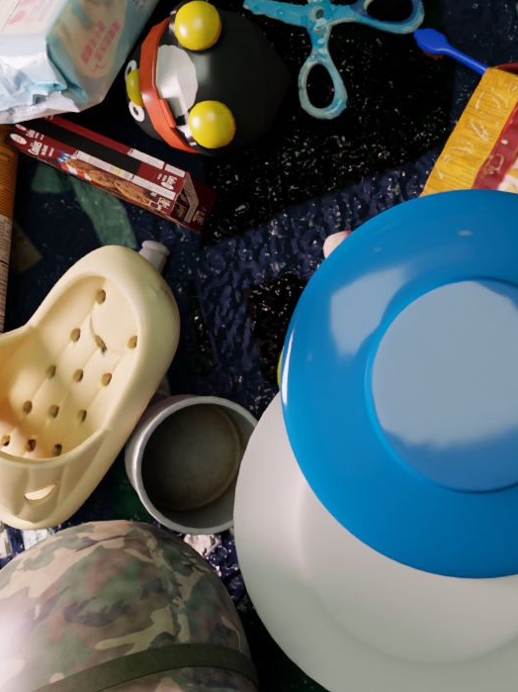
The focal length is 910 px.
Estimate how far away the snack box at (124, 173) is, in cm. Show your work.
Edge pixels: (13, 124), (209, 212)
Actual size ≈ 15.2 cm
Size in pixels = √((209 - 13)² + (212 - 124)²) = 215 px
Distance = focal length · actual size / size in pixels = 910 · 15.2 / 215 = 64.3 cm
